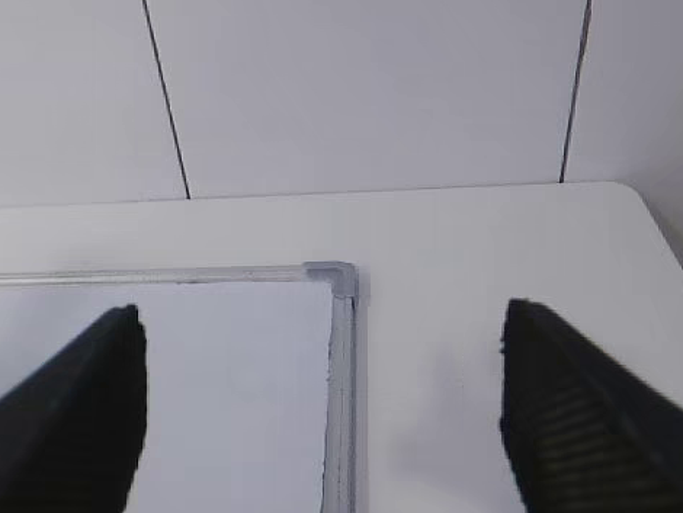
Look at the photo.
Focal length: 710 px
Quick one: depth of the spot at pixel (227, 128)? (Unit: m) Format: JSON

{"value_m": 0.736}

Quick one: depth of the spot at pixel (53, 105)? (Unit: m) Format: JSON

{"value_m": 0.725}

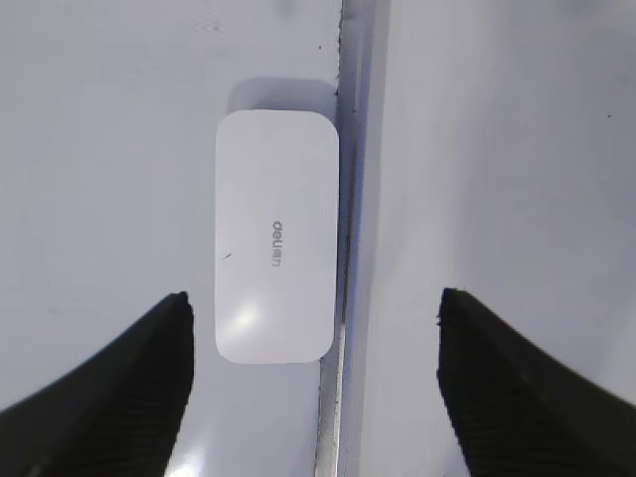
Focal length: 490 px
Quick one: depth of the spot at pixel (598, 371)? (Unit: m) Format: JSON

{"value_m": 0.318}

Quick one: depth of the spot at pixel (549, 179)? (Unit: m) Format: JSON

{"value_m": 0.299}

